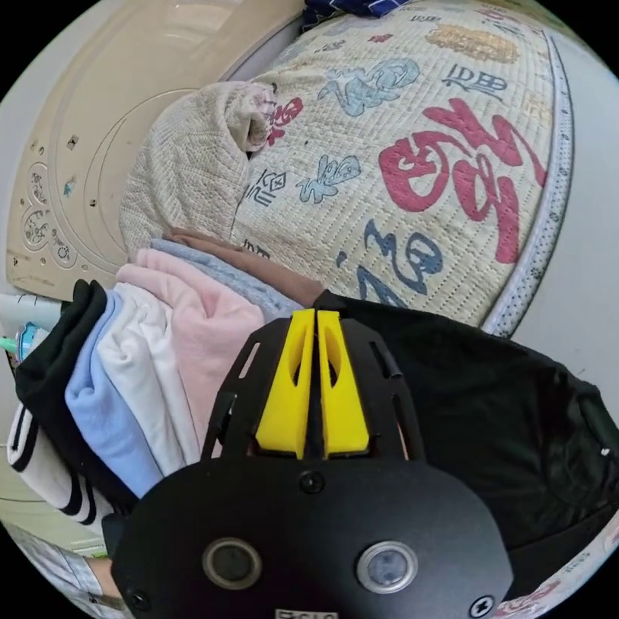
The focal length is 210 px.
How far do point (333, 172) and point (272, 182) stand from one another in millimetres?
148

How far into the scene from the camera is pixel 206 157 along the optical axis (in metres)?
0.393

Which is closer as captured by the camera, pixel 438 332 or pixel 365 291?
pixel 438 332

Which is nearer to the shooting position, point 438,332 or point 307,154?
point 438,332

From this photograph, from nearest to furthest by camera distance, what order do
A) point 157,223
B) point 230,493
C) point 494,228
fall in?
point 230,493
point 494,228
point 157,223

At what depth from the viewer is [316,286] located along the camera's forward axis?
32.7 centimetres

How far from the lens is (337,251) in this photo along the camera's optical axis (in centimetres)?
32.8

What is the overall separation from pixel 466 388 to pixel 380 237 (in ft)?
0.757

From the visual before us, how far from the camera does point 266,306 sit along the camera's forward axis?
0.290m

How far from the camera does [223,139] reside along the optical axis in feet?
1.211

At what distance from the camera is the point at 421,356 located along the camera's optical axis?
244 mm

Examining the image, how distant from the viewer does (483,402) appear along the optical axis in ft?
0.596

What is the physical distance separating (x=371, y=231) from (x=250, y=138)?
0.405 meters

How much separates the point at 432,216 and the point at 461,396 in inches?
9.17

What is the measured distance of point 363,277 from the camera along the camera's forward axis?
30.6 cm

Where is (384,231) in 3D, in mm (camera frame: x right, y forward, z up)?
(108, 285, 112)

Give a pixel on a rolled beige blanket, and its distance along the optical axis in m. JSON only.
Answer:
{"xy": [185, 160], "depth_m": 0.416}

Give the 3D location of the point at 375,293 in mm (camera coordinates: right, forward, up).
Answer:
(95, 296, 23)
